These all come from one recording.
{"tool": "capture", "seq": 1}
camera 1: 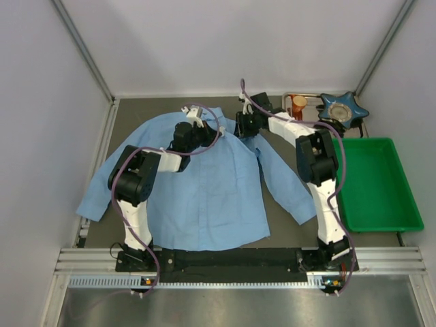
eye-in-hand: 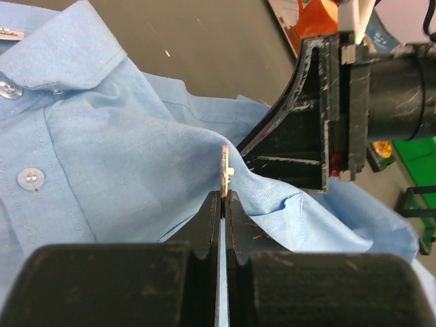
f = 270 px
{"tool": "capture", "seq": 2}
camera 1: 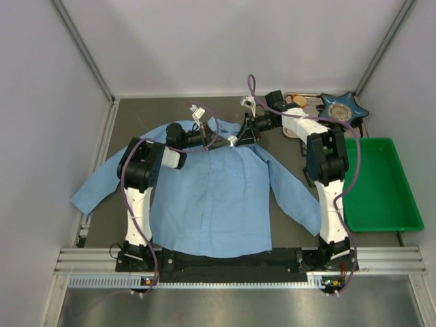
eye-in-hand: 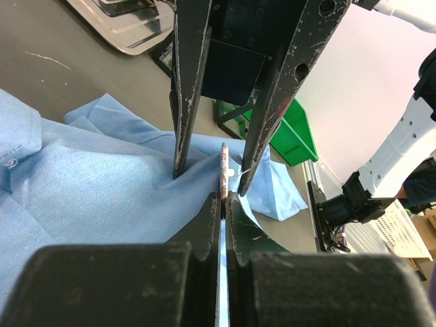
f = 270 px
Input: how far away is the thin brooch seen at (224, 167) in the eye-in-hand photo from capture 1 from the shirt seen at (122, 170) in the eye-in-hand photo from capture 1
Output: approx. 2.7 inches
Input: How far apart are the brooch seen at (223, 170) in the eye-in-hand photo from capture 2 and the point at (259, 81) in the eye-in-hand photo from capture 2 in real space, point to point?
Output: approx. 3.2 inches
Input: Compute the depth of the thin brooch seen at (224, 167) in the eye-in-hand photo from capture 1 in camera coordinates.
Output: approx. 5.5 inches
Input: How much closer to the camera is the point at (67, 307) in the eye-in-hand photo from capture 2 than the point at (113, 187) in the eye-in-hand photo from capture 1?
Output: 5.2 inches
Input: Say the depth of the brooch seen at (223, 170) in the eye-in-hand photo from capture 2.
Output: approx. 5.6 inches
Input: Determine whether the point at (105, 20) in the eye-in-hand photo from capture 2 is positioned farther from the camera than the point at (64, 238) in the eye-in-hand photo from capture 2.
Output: yes
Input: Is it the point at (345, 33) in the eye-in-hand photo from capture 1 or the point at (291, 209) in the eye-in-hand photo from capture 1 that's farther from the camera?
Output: the point at (291, 209) in the eye-in-hand photo from capture 1
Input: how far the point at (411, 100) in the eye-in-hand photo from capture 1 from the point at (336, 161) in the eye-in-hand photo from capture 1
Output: approx. 2.3 inches
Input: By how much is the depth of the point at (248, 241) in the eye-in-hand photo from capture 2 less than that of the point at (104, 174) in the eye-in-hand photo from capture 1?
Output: 3.2 inches
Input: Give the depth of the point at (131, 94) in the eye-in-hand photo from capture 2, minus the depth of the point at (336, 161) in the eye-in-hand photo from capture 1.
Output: 5.3 inches
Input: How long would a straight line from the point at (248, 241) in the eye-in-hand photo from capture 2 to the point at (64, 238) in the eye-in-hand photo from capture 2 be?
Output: approx. 5.6 inches
